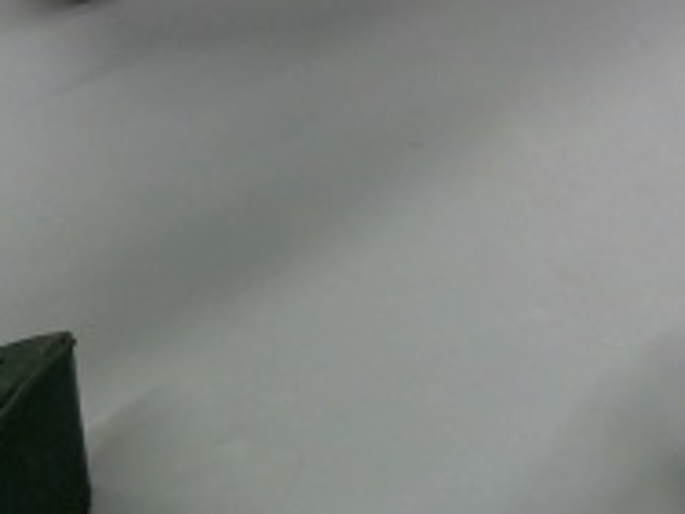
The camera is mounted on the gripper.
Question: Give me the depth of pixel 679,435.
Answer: ~0.103 m.

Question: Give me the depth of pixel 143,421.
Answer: ~0.103 m.

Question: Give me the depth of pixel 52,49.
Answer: ~0.142 m.

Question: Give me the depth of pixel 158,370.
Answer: ~0.108 m.

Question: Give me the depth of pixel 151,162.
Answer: ~0.128 m.

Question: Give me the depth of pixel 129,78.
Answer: ~0.138 m.

